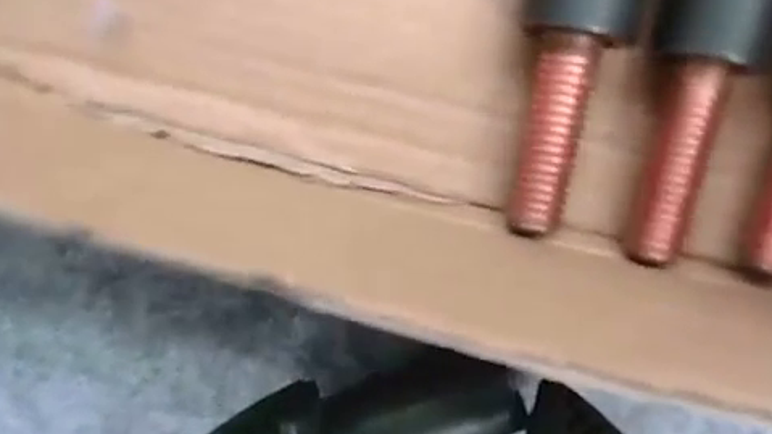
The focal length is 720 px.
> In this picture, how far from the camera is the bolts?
11.9 cm
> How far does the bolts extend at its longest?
3.3 cm
